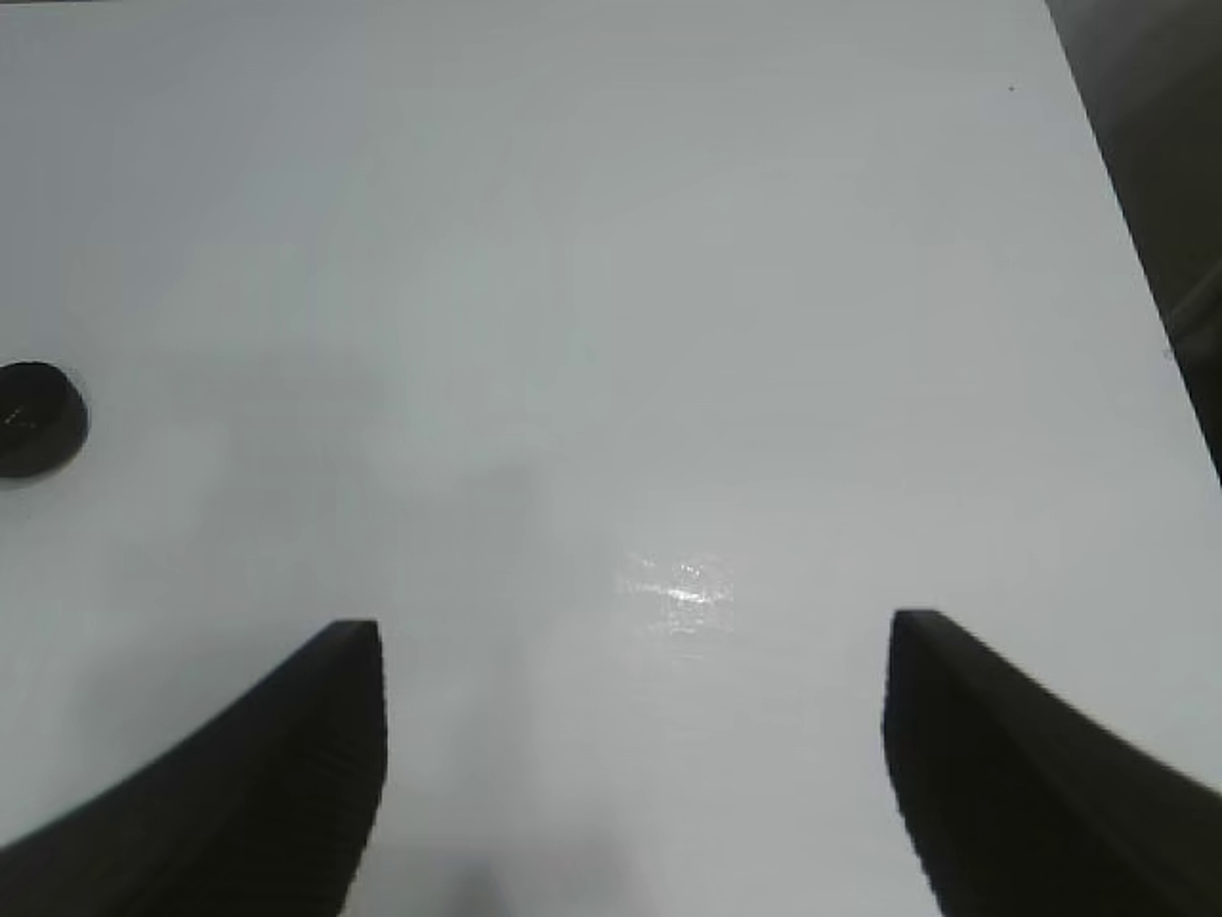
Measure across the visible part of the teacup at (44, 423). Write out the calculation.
True size ≈ 4.5 cm
Edges: (44, 363), (44, 474)
Size in the image = 474 − 363 = 111 px
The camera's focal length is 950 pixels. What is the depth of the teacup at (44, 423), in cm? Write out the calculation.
Depth = focal length × true size / size in the image = 950 × 4.5 / 111 = 38.5 cm
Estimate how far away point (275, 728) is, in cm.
9.0
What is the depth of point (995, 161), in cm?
52.5
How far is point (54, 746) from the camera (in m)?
0.332
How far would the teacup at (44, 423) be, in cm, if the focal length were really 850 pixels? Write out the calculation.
Depth = focal length × true size / size in the image = 850 × 4.5 / 111 = 34.5 cm
